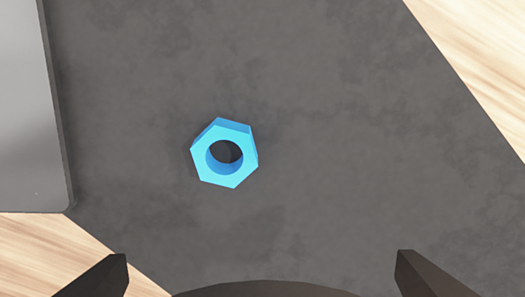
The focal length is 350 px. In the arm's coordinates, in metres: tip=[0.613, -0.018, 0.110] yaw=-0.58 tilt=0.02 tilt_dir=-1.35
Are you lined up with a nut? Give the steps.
Nut: pixel (218, 168)
Spot straight below the gripper: (258, 169)
Gap right in the image ≈ -0.022 m
Gap up in the image ≈ 0.005 m
Image right, in the arm's axes = (cos(yaw), sin(yaw)) = (cos(-0.58), sin(-0.58)) = (0.836, -0.548)
Image up, in the arm's axes = (-sin(yaw), cos(yaw)) = (0.548, 0.836)
Move = gap right · image right + gap up · image up = -0.022 · (0.836, -0.548) + 0.005 · (0.548, 0.836) = (-0.016, 0.016) m
Target = tip + move = (0.613, -0.018) + (-0.016, 0.016) = (0.597, -0.002) m
Distance to move = √((-0.016)² + 0.016²) = 0.023 m
Lined up (within 0.02 m)? 0.023 ≥ 0.02, so no
